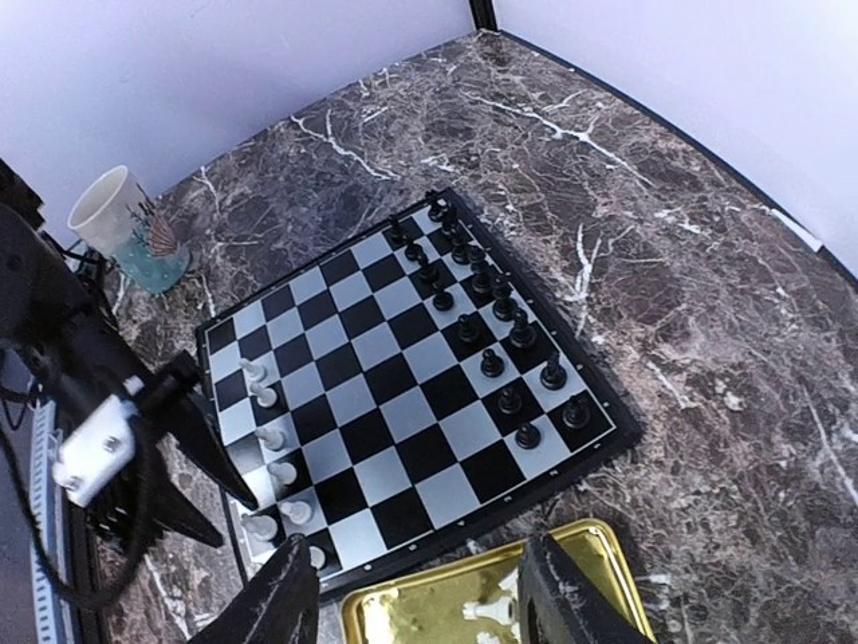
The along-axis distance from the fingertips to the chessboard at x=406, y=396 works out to 200 mm.
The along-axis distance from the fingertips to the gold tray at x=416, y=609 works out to 85 mm.
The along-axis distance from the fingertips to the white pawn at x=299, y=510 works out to 140 mm.
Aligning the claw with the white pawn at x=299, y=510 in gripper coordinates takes 79 mm left and 149 mm down.
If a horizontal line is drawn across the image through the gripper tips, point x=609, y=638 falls below it.
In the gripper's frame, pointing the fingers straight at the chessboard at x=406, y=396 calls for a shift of 8 mm left and 94 mm down.
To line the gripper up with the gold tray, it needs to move 1 mm left.
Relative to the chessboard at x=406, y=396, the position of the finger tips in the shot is lower.
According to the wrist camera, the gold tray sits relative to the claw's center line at 179 mm down.
